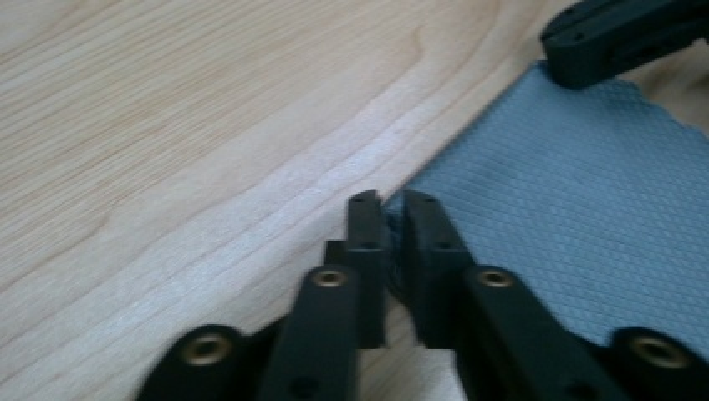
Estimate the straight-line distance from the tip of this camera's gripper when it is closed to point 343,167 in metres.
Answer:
0.025

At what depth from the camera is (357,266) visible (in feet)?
0.245

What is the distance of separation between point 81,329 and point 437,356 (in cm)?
9.9

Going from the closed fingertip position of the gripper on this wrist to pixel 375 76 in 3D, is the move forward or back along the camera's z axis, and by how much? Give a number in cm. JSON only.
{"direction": "forward", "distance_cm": 2.6}

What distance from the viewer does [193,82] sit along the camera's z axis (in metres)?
0.133

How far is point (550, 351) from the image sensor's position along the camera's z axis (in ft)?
0.169

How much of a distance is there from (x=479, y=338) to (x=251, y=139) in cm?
9.7

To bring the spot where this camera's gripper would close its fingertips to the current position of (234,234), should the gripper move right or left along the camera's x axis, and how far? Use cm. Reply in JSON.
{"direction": "left", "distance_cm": 4.7}

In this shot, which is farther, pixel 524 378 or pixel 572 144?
pixel 572 144

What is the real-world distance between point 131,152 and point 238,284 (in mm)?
59

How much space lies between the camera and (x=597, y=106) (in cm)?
13.8

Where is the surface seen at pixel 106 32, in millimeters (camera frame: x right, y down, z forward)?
(-97, -66, 140)

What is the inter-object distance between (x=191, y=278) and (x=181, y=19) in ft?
0.348

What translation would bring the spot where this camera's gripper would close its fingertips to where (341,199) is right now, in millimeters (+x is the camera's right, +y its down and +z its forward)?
(-14, -8, 5)

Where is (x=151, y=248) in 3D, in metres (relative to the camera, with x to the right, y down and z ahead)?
(-0.061, 0.014, 0.109)

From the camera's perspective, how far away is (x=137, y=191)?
0.379ft

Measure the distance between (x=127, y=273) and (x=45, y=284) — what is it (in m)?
0.022

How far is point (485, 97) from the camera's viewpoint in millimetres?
139

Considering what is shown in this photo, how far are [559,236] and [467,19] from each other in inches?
4.10

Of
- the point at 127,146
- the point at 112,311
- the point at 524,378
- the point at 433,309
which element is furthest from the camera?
the point at 127,146

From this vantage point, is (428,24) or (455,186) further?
(428,24)

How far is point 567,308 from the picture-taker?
0.092 metres

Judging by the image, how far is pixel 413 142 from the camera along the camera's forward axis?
129 millimetres

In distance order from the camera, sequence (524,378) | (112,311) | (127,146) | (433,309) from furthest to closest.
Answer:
(127,146) → (112,311) → (433,309) → (524,378)

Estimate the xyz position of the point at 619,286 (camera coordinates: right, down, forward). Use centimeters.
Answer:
(7.0, 2.3, 9.6)

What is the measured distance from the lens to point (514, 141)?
0.113m

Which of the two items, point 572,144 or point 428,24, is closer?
point 572,144
